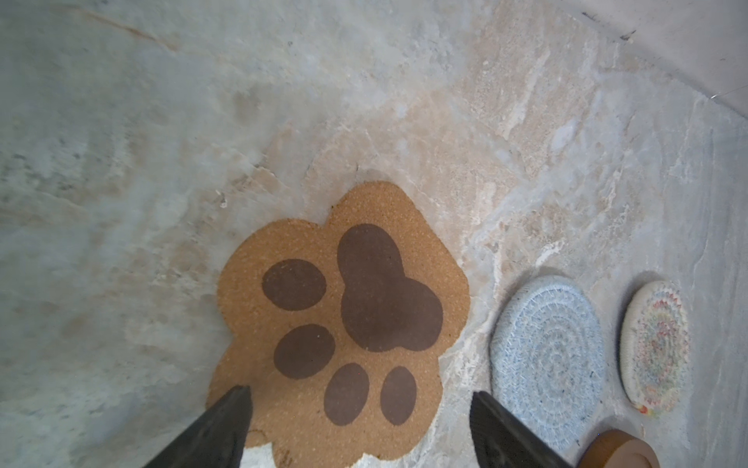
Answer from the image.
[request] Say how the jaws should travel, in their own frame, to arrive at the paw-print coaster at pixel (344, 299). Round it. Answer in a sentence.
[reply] The end effector reaches the paw-print coaster at pixel (344, 299) with its fingertips after moving 0 inches left, 1 inch up and 1 inch forward.
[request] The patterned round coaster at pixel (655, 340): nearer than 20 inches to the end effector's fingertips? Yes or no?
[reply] Yes.
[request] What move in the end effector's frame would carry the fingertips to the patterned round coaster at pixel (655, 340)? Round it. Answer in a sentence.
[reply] The fingertips will meet the patterned round coaster at pixel (655, 340) after a gripper-frame move of 9 inches right, 3 inches down and 4 inches forward.
